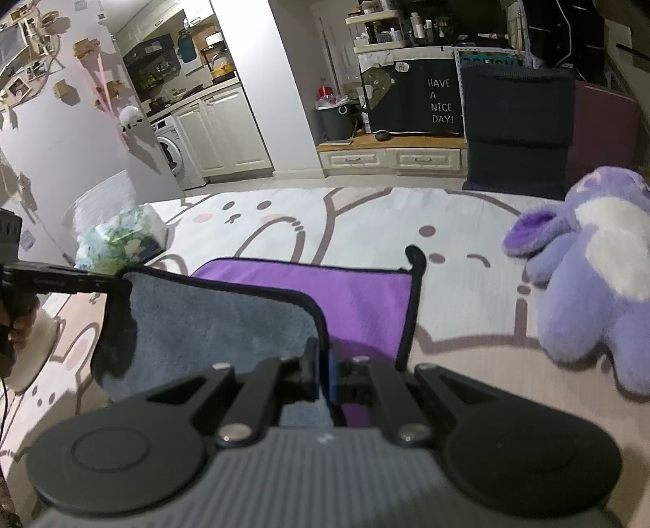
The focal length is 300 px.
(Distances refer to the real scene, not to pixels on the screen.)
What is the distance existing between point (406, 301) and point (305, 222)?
7.50 inches

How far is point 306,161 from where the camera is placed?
2119mm

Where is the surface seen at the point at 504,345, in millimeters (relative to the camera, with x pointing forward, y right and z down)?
(205, 142, 55)

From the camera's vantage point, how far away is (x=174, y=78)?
7.845 ft

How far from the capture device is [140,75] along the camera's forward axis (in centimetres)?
238.0

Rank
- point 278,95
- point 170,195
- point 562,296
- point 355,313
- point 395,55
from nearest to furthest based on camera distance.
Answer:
point 562,296 → point 355,313 → point 170,195 → point 395,55 → point 278,95

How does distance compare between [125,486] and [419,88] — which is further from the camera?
[419,88]

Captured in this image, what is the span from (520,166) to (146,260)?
1049mm

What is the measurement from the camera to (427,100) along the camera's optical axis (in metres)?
1.52

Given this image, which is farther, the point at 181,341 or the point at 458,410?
the point at 181,341

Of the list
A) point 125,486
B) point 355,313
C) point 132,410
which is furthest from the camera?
point 355,313

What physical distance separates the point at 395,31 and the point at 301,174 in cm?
127.3

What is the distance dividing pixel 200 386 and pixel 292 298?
0.305 feet

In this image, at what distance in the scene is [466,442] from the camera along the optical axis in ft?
0.16

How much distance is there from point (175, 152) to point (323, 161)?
5.004 ft

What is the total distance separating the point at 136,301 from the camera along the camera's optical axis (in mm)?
231

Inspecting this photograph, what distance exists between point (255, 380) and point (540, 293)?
258 millimetres

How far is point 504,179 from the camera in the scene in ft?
2.77

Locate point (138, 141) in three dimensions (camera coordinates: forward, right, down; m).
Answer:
(0.940, -0.731, -0.527)

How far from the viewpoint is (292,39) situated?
1526mm

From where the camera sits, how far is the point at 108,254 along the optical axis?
405 mm

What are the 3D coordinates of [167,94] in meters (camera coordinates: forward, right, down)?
(2.544, -1.718, -1.981)
